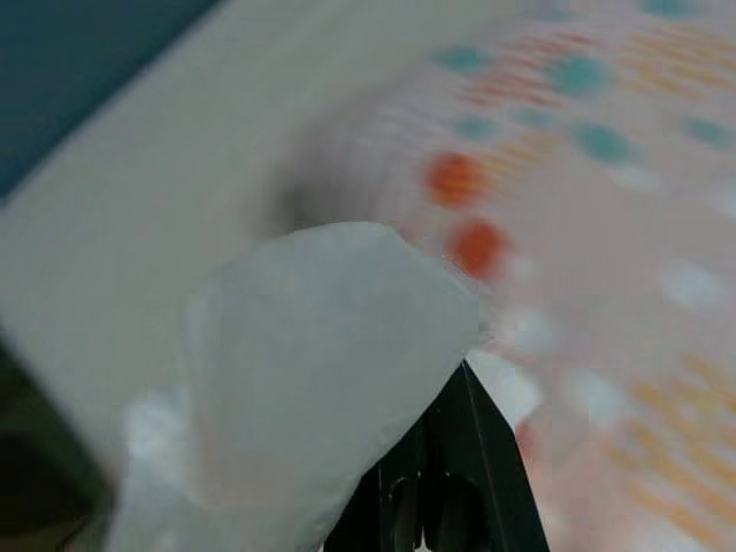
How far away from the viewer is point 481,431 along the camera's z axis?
7.1 centimetres

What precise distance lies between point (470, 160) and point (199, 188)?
25.1 centimetres

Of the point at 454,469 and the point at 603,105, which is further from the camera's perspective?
the point at 603,105

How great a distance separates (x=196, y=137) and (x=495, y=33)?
0.27 metres

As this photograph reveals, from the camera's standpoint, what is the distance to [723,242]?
18.9cm

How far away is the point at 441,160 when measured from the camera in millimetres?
247

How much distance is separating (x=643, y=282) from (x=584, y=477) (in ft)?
0.27

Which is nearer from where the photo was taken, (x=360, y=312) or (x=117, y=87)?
(x=360, y=312)

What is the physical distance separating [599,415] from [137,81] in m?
0.47

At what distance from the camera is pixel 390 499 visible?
0.07 m

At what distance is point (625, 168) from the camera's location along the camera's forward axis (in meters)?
0.21

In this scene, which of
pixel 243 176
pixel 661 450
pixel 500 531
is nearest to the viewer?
pixel 500 531

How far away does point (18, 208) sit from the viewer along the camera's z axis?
1.293ft

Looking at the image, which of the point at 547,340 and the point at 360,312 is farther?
the point at 547,340

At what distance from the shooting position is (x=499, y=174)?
0.23 metres

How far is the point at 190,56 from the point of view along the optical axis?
452 millimetres

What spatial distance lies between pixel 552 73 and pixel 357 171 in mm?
121

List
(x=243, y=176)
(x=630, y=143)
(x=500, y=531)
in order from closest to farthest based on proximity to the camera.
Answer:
(x=500, y=531) < (x=630, y=143) < (x=243, y=176)

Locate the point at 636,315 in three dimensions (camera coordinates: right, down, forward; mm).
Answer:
(109, 19, 185)

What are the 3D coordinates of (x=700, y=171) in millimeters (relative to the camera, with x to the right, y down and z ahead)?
(149, -43, 204)

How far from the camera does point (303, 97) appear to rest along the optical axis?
0.43 meters

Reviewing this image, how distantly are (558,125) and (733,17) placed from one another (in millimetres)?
119

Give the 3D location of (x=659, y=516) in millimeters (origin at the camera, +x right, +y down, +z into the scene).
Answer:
(103, 87, 162)
